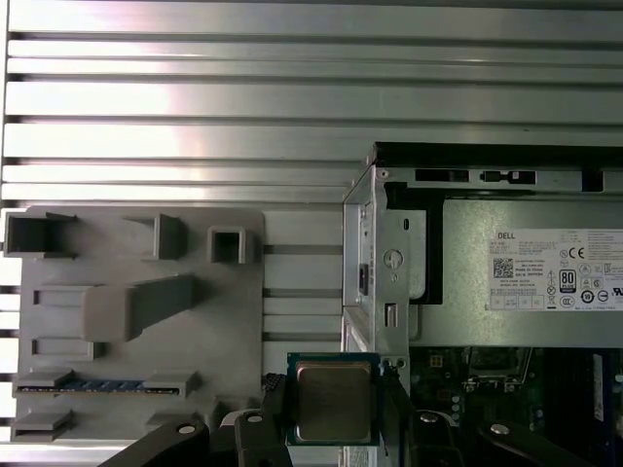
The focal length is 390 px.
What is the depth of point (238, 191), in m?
0.357
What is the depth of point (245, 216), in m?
0.352
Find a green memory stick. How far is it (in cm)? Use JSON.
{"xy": [98, 386], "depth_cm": 32.5}
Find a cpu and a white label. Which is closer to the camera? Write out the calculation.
Cpu: pixel (333, 399), depth ≈ 14.8 cm
White label: pixel (531, 273), depth ≈ 19.8 cm
Compare the depths: 14.8 < 19.8
Answer: cpu
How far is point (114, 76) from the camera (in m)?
0.360
